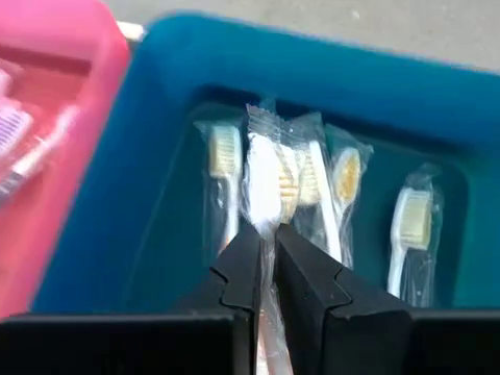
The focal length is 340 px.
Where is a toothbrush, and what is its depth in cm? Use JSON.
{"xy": [413, 215], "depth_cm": 16.5}
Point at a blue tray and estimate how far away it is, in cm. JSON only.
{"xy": [475, 121], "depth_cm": 15.0}
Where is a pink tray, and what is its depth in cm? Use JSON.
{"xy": [66, 29], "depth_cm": 17.8}
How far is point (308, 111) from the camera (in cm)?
17.9
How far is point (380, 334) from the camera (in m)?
0.04
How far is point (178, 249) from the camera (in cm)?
18.4
